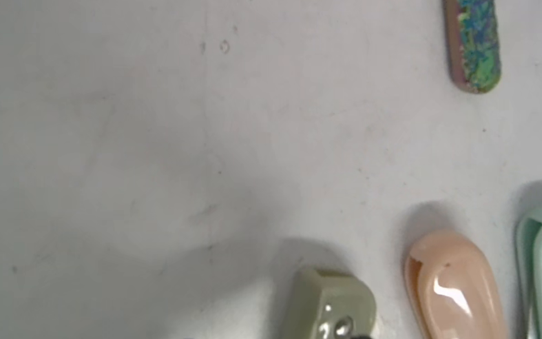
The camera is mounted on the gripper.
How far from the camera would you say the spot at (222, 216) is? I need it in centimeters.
Somewhere near 11 cm.

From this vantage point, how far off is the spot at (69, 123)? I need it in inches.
I'd say 4 in.

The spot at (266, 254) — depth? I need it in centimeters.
It's about 11 cm away.

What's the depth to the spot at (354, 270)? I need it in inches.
Around 5 in.

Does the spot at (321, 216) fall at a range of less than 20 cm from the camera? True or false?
True.

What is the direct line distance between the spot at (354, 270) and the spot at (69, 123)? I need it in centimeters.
The distance is about 8 cm.

